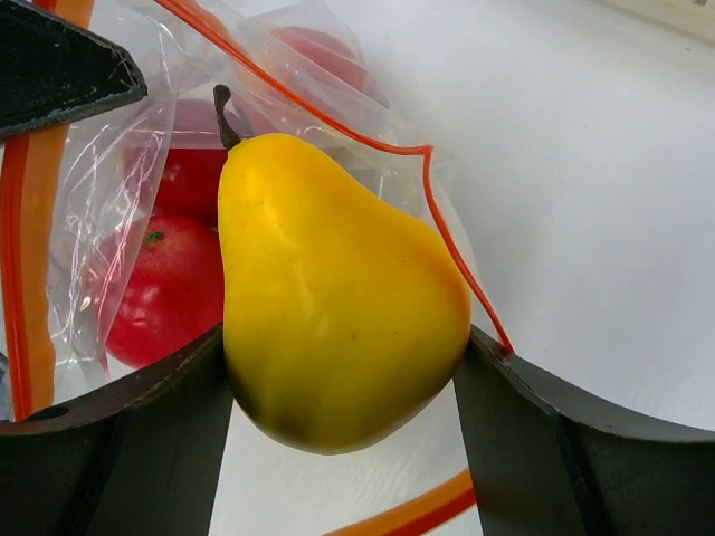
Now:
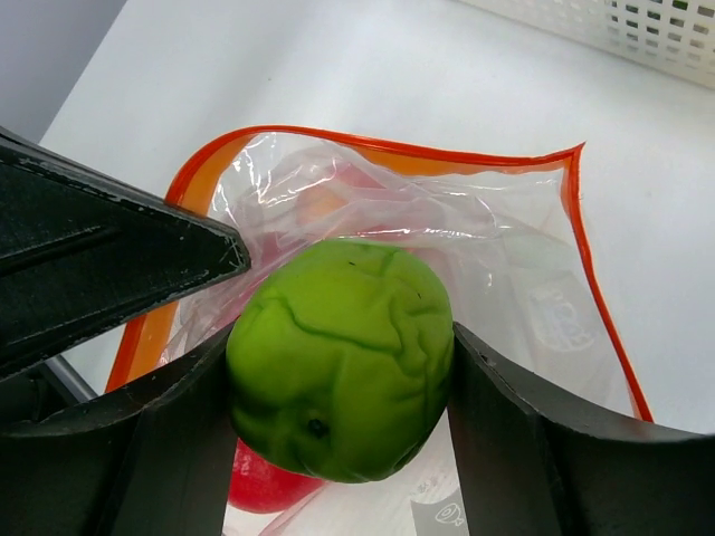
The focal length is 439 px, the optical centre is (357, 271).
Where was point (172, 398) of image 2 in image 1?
on the gripper
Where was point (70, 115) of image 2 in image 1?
out of view
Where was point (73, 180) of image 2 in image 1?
moved
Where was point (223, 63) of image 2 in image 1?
out of view
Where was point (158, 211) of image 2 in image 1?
moved
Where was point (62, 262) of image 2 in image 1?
out of view
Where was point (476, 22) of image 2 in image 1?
out of view
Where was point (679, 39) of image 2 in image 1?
out of view
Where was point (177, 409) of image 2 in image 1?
on the gripper
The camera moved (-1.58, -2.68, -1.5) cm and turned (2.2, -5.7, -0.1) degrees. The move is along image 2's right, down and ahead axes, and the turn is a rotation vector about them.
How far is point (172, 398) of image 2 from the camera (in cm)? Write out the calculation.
In image 1: it moves with the camera, so can't triangulate
Depth ≈ 8.3 cm
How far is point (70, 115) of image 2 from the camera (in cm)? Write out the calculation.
In image 1: out of view, so can't triangulate
Depth ≈ 49.0 cm
